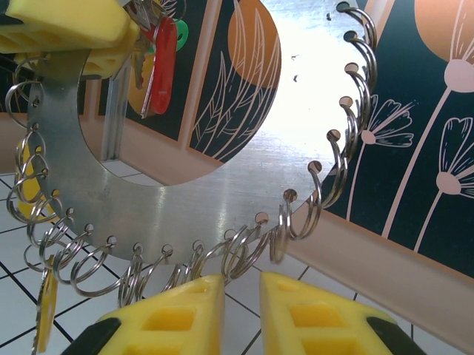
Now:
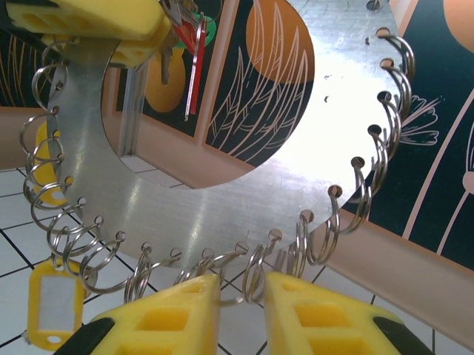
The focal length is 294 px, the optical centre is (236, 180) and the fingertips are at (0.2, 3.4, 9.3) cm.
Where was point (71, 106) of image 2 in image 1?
[50, 120]
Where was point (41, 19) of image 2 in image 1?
[9, 39]
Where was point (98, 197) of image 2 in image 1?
[85, 206]
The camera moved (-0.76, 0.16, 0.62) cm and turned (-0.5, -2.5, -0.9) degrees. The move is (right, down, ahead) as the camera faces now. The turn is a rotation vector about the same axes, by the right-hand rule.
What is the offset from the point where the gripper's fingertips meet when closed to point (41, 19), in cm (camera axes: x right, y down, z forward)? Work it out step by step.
In image 1: (9, 39)
Lens distortion: too large to triangulate
Estimated depth ≈ 11.6 cm
Right of the camera ≈ -7.8 cm
Down from the camera ≈ -6.5 cm
From the fingertips = (right, down, depth) − fingertips = (-7.8, -6.5, 11.6) − (0.2, 3.4, 9.3) = (-8.0, -9.9, 2.3) cm
Between the fingers? no
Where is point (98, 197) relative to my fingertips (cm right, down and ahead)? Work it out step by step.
In image 1: (85, 206)
Lens distortion: small
With the camera's turn undone = (85, 206) rotated by (0.5, 2.5, 0.9) degrees = (101, 201)
Disparity in y = 201 − 197 = 4 px, too small to triangulate
Estimated depth ≈ 12.7 cm
Right of the camera = (x − centre x) × depth ÷ focal length = (98 − 236) × 12.7 ÷ 294 = -6.0 cm
Down from the camera = (y − centre y) × depth ÷ focal length = (197 − 180) × 12.7 ÷ 294 = 0.7 cm
From the fingertips = (right, down, depth) − fingertips = (-6.0, 0.7, 12.7) − (0.2, 3.4, 9.3) = (-6.2, -2.7, 3.4) cm
Between the fingers? no
